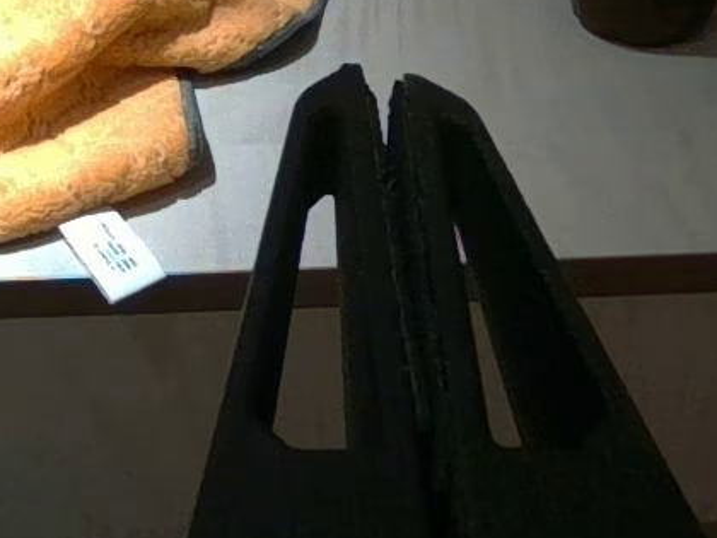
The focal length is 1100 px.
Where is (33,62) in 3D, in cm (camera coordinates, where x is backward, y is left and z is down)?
(-41.0, 12.5, -7.9)

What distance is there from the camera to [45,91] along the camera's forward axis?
0.414 m

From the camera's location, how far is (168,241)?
1.280 ft

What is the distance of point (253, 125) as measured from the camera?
17.21 inches

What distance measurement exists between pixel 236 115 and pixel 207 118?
0.012 m

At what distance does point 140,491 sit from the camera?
456 mm

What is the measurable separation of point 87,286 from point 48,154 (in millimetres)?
61

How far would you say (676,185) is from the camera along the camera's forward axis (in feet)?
1.374

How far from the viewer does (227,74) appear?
0.462 metres

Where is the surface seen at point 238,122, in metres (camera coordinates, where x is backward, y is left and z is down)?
(-0.439, 0.050, -0.060)

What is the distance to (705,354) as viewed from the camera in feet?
1.424

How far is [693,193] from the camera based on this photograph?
0.416m

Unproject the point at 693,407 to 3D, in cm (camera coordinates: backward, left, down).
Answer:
(-45.6, -13.3, 5.4)

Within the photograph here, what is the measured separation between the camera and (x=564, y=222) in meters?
0.403
